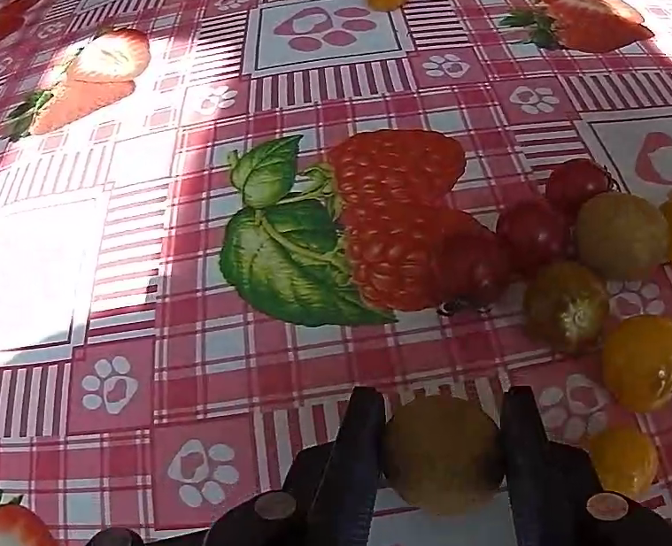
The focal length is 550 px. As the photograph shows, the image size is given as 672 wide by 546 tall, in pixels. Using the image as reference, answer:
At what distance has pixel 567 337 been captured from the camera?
0.126m

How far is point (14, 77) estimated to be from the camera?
26.4 cm

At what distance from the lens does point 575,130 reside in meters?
0.185

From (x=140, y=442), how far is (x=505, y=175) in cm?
14.1

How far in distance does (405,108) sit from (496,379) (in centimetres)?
11.2

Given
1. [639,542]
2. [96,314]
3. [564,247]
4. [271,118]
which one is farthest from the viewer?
[271,118]

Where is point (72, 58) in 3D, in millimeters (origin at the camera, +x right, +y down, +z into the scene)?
(-151, -114, 261)

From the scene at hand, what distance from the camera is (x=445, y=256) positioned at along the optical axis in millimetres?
139

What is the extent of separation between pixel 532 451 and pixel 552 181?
9.4cm

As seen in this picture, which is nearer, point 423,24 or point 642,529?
point 642,529

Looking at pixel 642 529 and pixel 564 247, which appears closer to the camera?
pixel 642 529

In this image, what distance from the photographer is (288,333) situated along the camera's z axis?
15.1cm

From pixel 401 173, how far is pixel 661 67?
0.457 ft

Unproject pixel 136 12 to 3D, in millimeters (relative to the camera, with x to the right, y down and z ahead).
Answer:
(-122, -148, 279)

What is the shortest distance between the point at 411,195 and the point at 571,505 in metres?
0.118

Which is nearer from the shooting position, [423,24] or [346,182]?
[346,182]

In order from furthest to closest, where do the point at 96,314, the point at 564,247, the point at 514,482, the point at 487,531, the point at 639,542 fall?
the point at 96,314
the point at 564,247
the point at 487,531
the point at 514,482
the point at 639,542

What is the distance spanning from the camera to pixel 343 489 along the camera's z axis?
8.6cm

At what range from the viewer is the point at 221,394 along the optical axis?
143mm

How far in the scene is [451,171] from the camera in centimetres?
17.9

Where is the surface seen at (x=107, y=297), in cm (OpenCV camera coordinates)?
(-7.5, 0.8, 16.6)

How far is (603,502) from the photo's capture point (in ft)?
0.238

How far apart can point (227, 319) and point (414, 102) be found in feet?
0.359
